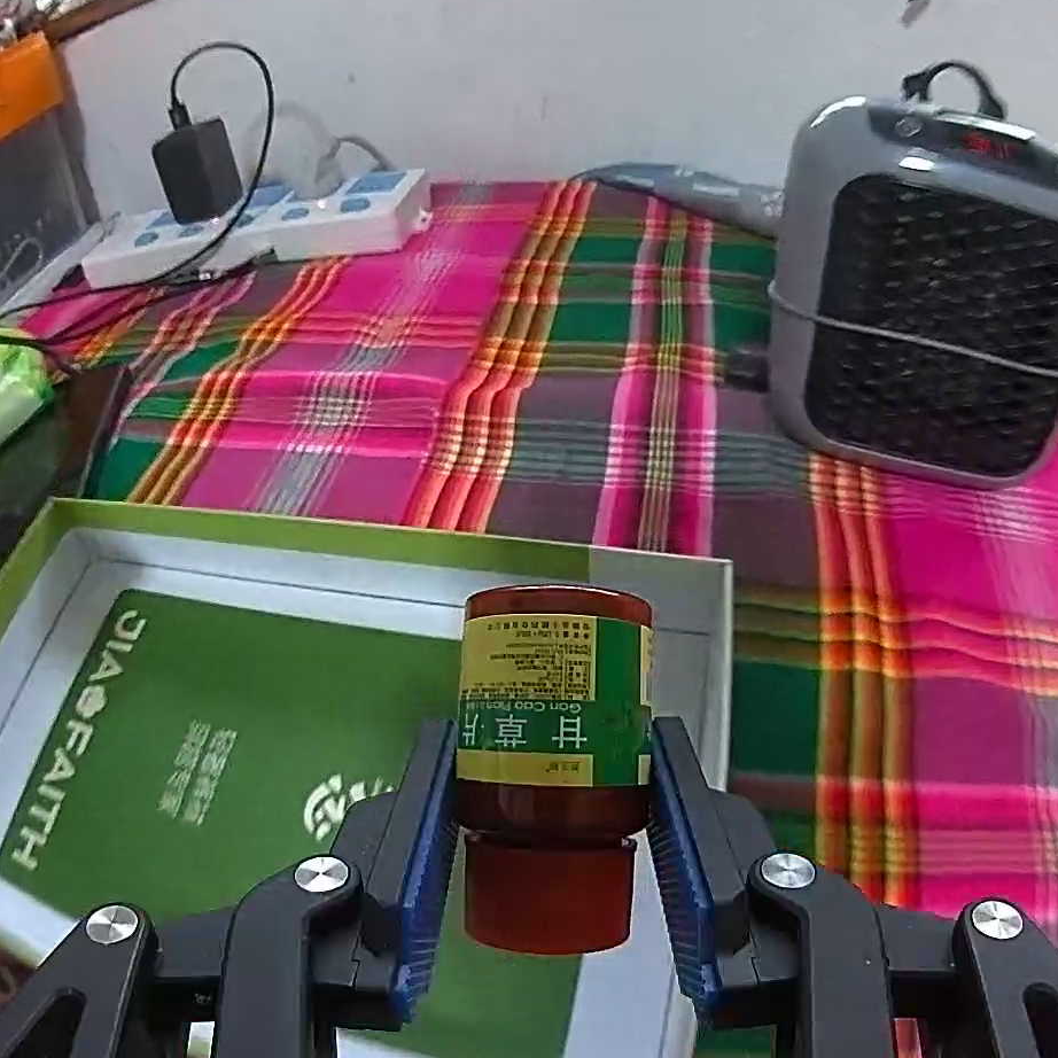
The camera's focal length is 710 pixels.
To close the gap between the brown bottle located at (552, 772) and the grey heater by moving only the brown bottle located at (552, 772), which way should the arm slide it in the image, right or left? Return JSON.
Answer:
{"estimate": "right"}
Should the robot plan a wider path for the grey heater than for the brown bottle located at (552, 772)? Return JSON.
Answer:
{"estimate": "yes"}
If the length of the brown bottle located at (552, 772) is found by multiplying the length of the grey heater by some factor, would a factor bigger than 1 be wrong? Return JSON.
Answer:
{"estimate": "yes"}
Turn the picture a quarter turn clockwise: would the brown bottle located at (552, 772) be below or above the grey heater? Return JSON.
Answer:
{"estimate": "above"}
In the OpenGL convention, where the camera looks down the negative z axis, which object has a z value nearer to zero, the brown bottle located at (552, 772) or the grey heater? Return JSON.
Answer:
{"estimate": "the brown bottle"}
For a time-of-flight sensor at the lens, would the grey heater or the brown bottle located at (552, 772) return its echo later? Answer the grey heater or the brown bottle located at (552, 772). Return JSON.
Answer:
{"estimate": "the grey heater"}
